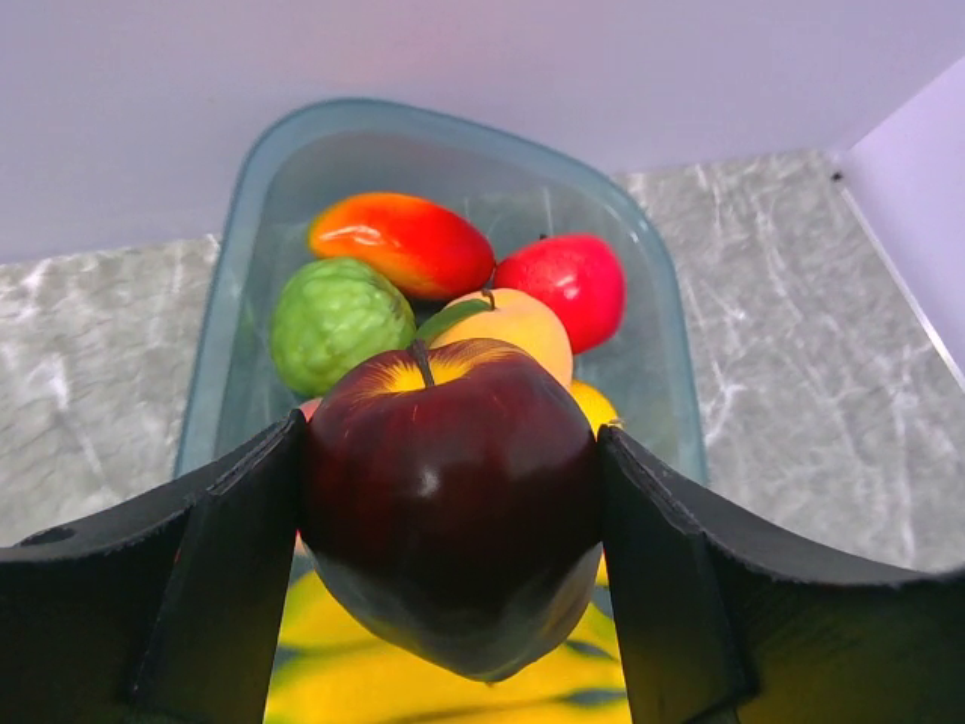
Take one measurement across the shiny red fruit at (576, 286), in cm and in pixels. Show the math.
Actual span ≈ 7.0 cm
Edges: (528, 246), (620, 322)
Span in pixels = √((620 − 528)² + (322 − 246)²) = 119 px
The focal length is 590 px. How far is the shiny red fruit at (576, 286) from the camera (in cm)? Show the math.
Distance = focal length × actual span / span in pixels = 590 × 7.0 / 119 = 34.7 cm
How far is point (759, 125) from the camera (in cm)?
49.8
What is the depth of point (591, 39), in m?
0.331
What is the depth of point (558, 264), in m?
0.327
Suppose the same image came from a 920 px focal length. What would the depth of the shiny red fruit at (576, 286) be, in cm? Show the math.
Distance = focal length × actual span / span in pixels = 920 × 7.0 / 119 = 54.1 cm
